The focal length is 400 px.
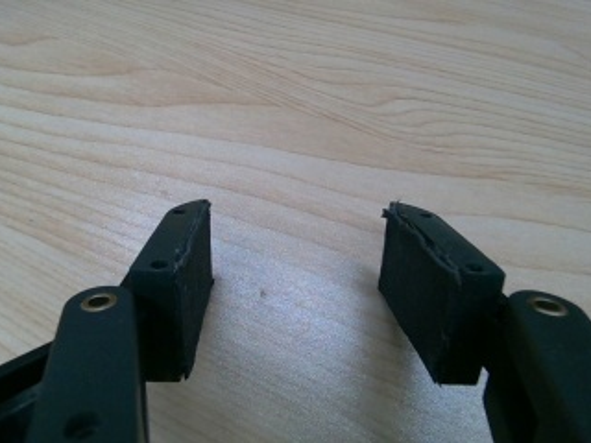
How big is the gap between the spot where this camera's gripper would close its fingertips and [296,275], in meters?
0.007

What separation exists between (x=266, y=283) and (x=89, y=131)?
0.09m

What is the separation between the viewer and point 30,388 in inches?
2.42

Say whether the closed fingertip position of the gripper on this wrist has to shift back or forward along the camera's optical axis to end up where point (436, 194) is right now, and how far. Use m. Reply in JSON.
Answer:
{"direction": "forward", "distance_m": 0.019}

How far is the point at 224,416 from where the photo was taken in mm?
89

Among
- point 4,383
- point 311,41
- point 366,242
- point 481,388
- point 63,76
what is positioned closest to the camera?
point 4,383

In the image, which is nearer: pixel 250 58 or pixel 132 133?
pixel 132 133

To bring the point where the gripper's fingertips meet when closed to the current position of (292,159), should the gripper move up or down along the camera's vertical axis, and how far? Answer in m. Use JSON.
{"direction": "up", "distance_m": 0.029}

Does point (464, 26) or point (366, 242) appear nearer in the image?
point (366, 242)

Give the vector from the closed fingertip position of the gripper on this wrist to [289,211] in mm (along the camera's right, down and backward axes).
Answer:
(-2, -12, -11)

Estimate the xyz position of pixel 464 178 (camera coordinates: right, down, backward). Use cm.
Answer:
(5.6, -1.4, -13.7)

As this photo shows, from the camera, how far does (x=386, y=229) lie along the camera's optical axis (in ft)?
0.31

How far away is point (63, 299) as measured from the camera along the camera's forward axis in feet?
0.33

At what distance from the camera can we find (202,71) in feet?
0.53

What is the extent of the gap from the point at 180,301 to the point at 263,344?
36 millimetres

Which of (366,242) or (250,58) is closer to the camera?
(366,242)

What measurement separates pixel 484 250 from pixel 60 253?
12.3 centimetres

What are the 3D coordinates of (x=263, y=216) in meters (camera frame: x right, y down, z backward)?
(-0.010, -0.001, -0.122)

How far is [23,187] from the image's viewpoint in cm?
12.1

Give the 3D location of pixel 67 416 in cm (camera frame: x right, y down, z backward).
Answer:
(-2.7, 2.3, -4.4)

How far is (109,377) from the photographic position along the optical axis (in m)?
0.05

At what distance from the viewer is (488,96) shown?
0.534 ft

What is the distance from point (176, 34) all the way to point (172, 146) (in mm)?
71

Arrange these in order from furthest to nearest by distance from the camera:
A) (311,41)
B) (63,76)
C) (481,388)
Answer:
1. (311,41)
2. (63,76)
3. (481,388)

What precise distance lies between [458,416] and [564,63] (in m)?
0.16

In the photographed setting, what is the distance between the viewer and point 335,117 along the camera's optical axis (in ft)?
0.49

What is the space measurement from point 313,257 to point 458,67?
0.11m
